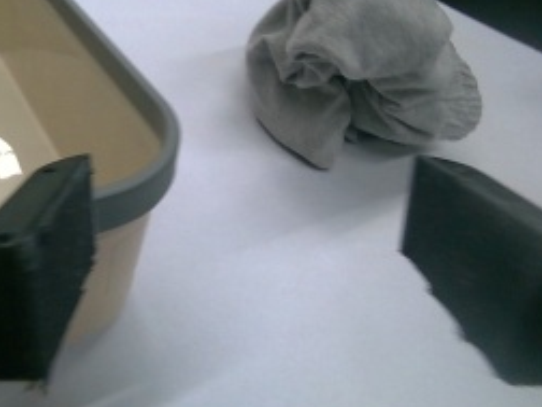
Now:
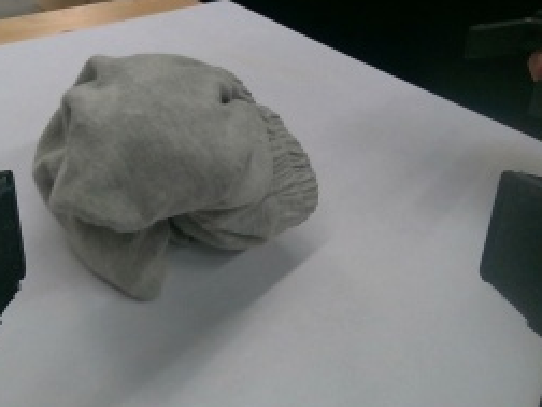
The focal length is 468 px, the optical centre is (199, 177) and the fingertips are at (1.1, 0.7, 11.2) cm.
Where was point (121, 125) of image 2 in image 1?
out of view
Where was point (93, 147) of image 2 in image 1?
[336, 5]
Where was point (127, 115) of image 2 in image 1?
out of view
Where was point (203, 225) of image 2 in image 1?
[383, 110]
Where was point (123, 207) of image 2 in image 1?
[350, 54]
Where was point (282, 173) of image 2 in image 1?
[454, 86]
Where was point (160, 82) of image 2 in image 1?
out of view
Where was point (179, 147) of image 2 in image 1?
[401, 14]
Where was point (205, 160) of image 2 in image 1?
[419, 29]
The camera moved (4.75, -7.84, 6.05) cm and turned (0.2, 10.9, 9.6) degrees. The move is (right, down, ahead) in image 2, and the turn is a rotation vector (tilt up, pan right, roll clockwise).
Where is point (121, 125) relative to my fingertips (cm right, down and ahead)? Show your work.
Match in image 1: out of view, so can't triangulate
Estimated depth ≈ 17.5 cm
Right of the camera = (x - centre x) * depth / focal length = (121 - 199) * 17.5 / 468 = -2.9 cm
Down from the camera = (y - centre y) * depth / focal length = (125 - 177) * 17.5 / 468 = -1.9 cm
Offset = (right, down, depth) - fingertips = (-2.9, -1.9, 17.5) - (1.1, 0.7, 11.2) = (-4.0, -2.6, 6.3) cm
Would closing now pinch that exact spot? no
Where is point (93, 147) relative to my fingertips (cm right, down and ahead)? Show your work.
Match in image 1: (336, 5)
Lens distortion: small
Corrected for the turn = (336, 5) rotated by (-0.2, -10.9, -9.6) degrees = (215, 0)
Disparity in y = 0 - 147 = -147 px
Pixels from centre = 0 - 177 = -177 px
Depth = (focal length * move down - pixels from centre * move ahead) / disparity = (468 * (-7.84) - (-177) * 6.05) / (-147) = (-3669.12 - (-1070.85)) / (-147) = -2598.27 / (-147) = 17.7 cm
Right of the camera = (x - centre x) * depth / focal length = (93 - 199) * 17.7 / 468 = -4.0 cm
Down from the camera = (y - centre y) * depth / focal length = (147 - 177) * 17.7 / 468 = -1.1 cm
Offset = (right, down, depth) - fingertips = (-4.0, -1.1, 17.7) - (1.1, 0.7, 11.2) = (-5.1, -1.8, 6.5) cm
Would closing now pinch that exact spot? no
